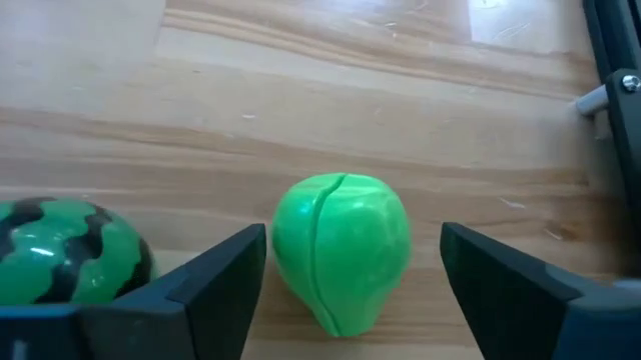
<question>Approaching the green ball at pixel <76, 259> to sweep it over to the green fruit at pixel <342, 225>: come at it from the left or right, in camera terms?</question>
<answer>left</answer>
<question>If the image is turned a quarter turn counterclockwise, does the green fruit at pixel <342, 225> end up lower or higher than the green ball at pixel <76, 259>?</question>
<answer>higher</answer>
